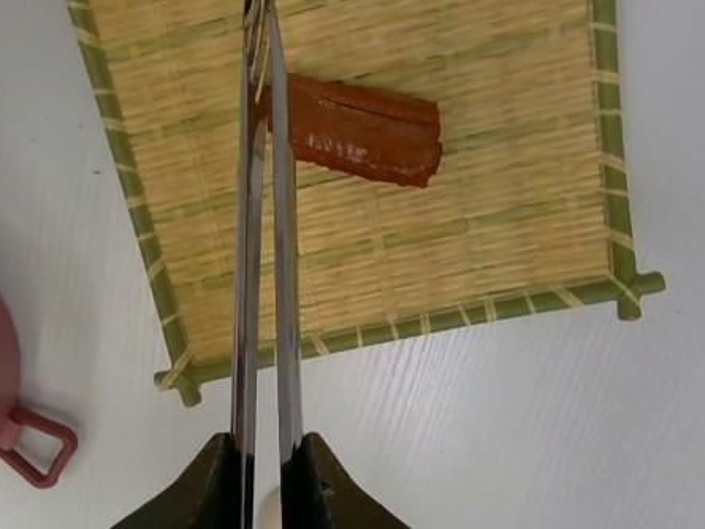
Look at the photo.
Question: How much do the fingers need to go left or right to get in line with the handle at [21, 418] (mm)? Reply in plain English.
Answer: The off-center distance of the handle at [21, 418] from the gripper centerline is 127 millimetres to the left.

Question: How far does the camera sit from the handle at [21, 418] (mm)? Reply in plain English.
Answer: The distance from the camera to the handle at [21, 418] is 313 millimetres.

